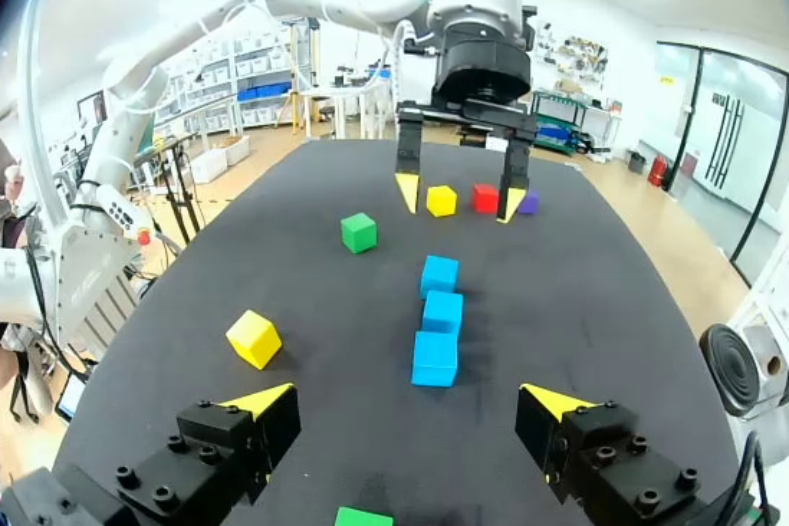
**Question:** Quick check: is the small green cube located at (360, 229) more than 0.7 inches wide?
**Answer:** yes

**Question:** which way does the small green cube located at (360, 229) move in the image to get to the small blue cube located at (443, 314), up or down?
**Answer:** down

